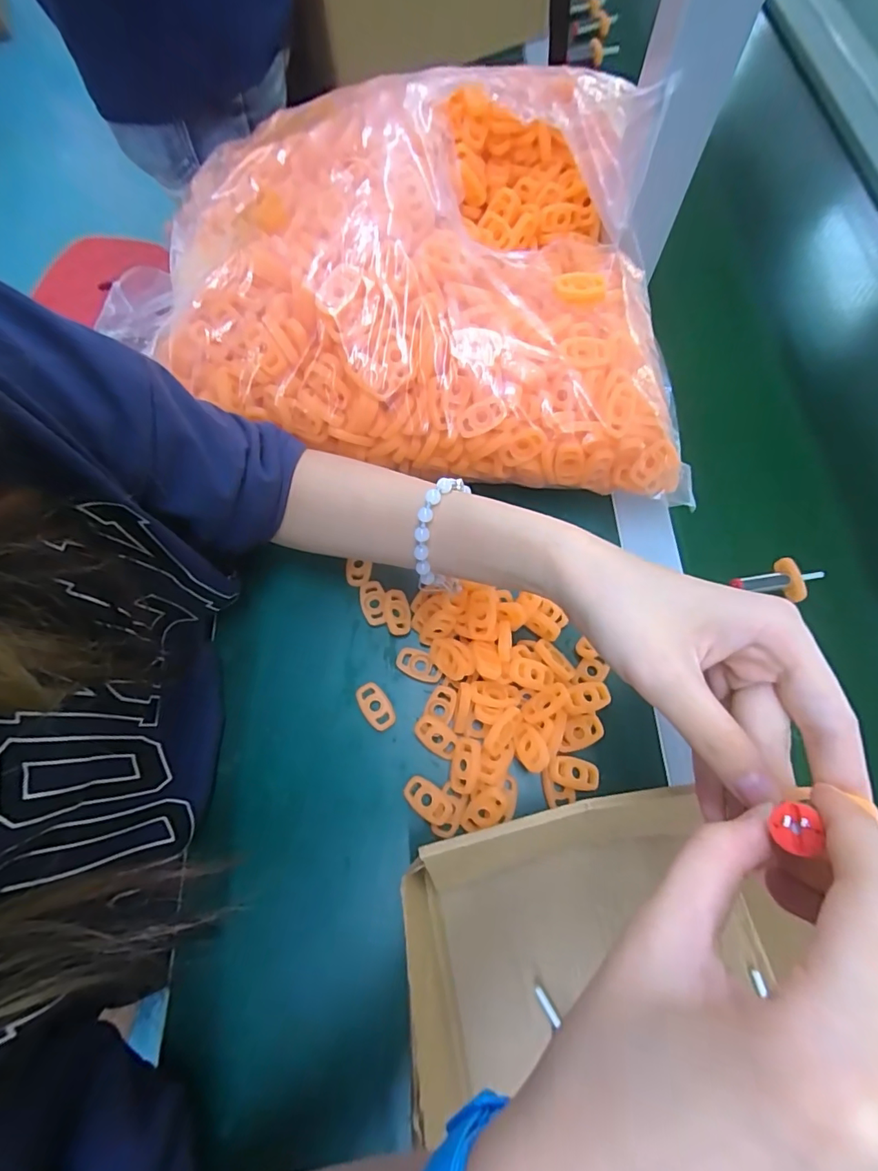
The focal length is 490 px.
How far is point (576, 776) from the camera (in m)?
0.297
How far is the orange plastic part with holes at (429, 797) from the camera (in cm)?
30.0
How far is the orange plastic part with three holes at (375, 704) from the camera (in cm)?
32.5
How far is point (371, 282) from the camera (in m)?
0.283
